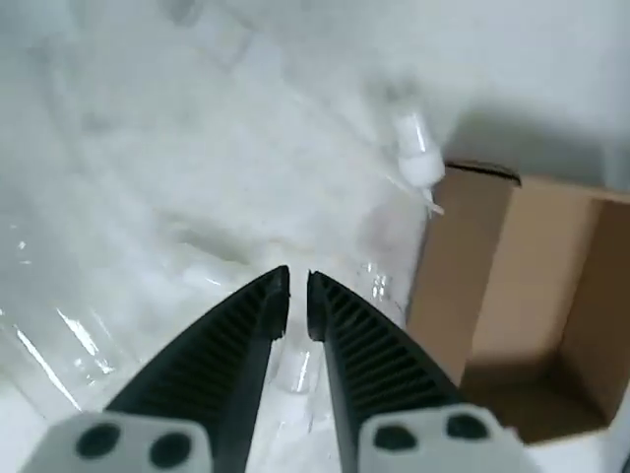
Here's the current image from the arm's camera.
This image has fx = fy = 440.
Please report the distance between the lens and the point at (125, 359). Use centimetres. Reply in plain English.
The distance between the lens and the point at (125, 359) is 20.7 centimeters.

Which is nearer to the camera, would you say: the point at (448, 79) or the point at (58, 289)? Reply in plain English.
Comparing how far the point at (448, 79) and the point at (58, 289) are from the camera, the nearer is the point at (58, 289).

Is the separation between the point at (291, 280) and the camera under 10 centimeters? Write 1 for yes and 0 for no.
0

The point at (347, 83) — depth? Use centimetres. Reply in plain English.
Seen from the camera, the point at (347, 83) lies at a depth of 22.5 centimeters.

